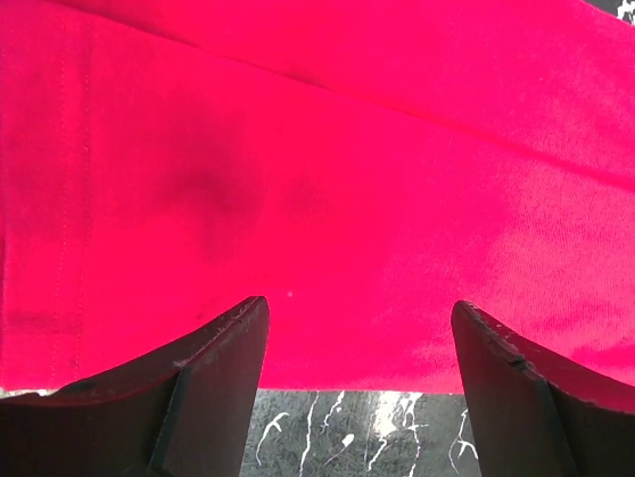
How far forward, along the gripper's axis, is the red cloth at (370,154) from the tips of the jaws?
About 7 centimetres

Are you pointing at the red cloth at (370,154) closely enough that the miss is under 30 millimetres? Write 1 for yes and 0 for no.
1

